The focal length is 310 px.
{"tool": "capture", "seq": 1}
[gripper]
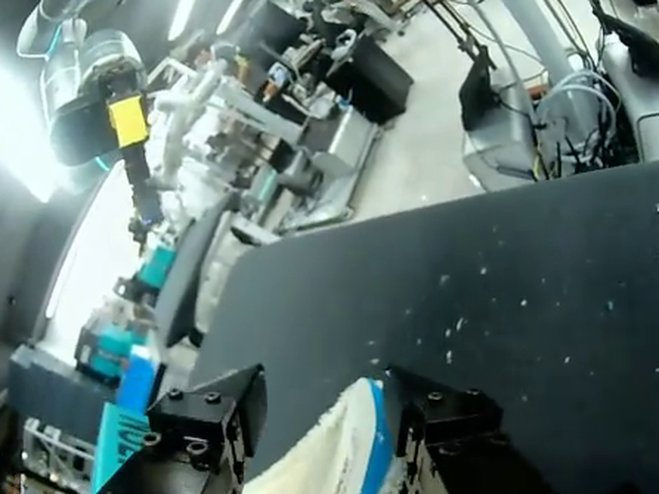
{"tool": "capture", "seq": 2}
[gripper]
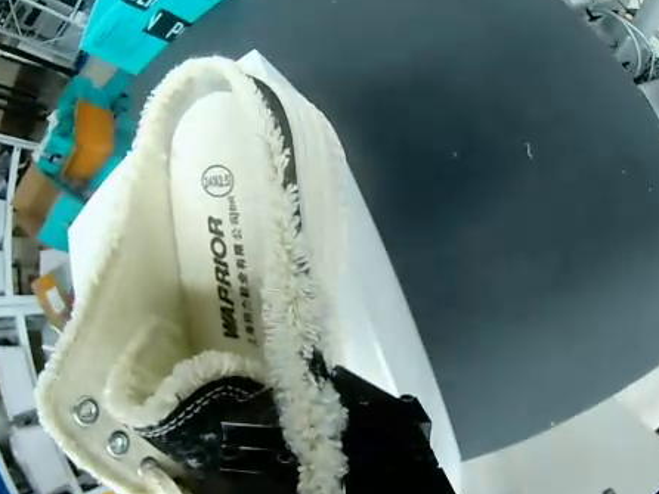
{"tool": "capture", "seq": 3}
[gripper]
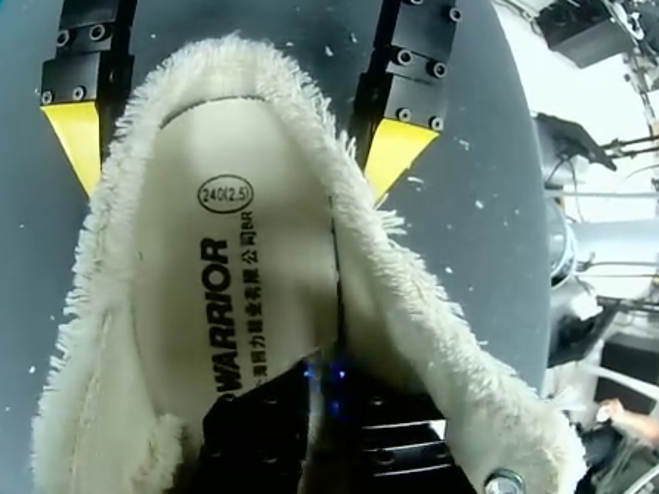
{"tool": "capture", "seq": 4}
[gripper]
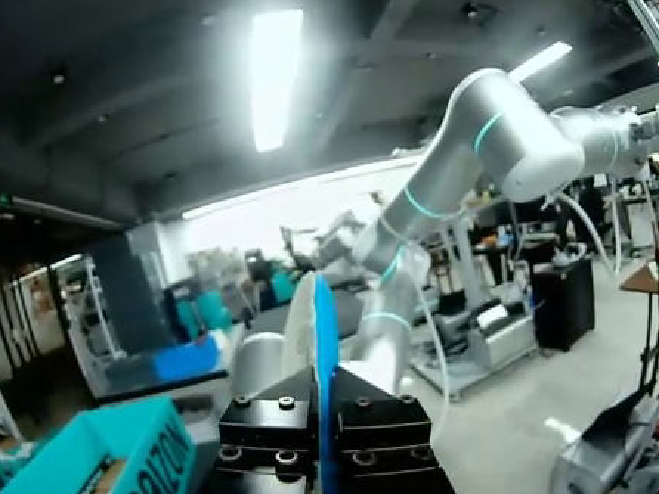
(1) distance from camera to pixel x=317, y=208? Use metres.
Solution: 5.719
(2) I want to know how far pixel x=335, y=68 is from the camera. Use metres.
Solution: 3.229
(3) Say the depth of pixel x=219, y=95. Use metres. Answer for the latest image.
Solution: 3.226
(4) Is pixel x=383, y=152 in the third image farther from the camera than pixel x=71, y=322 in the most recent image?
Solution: no
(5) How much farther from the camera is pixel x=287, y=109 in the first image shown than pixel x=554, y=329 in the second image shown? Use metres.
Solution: 1.983
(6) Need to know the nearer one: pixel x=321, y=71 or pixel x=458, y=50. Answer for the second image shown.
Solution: pixel x=458, y=50
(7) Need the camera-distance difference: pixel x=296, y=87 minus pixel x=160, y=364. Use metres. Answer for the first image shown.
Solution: 1.034
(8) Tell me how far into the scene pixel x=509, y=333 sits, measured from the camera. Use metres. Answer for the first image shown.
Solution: 0.152
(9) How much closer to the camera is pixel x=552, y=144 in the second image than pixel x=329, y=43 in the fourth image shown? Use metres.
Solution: 2.336
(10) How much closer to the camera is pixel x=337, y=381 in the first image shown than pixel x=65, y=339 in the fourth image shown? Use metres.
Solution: 2.767
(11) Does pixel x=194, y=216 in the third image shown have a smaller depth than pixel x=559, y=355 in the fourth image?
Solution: yes
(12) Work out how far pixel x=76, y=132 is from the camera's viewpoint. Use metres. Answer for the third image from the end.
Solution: 1.069
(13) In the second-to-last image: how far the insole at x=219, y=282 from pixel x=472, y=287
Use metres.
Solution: 0.119
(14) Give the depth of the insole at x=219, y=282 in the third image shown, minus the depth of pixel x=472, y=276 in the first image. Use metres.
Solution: -0.100
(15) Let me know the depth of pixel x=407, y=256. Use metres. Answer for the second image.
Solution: 0.278
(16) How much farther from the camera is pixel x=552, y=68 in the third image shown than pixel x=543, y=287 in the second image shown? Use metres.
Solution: 1.145
